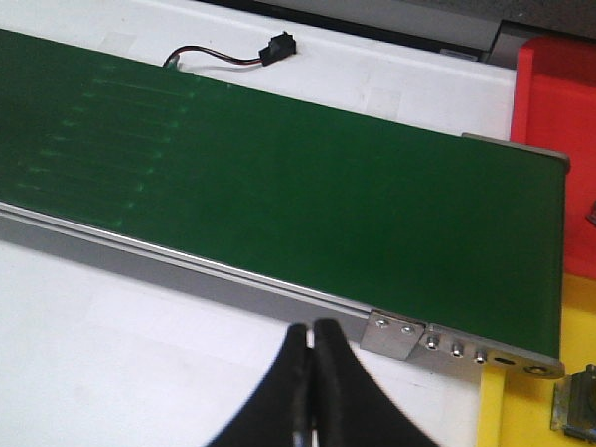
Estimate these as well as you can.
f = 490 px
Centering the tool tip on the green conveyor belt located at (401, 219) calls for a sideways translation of 5.8 centimeters right.
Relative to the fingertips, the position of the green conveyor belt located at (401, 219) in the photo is higher.
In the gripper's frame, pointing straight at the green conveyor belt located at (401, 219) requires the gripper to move down.
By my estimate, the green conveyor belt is 32.7 centimeters from the camera.
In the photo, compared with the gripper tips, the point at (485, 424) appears lower.
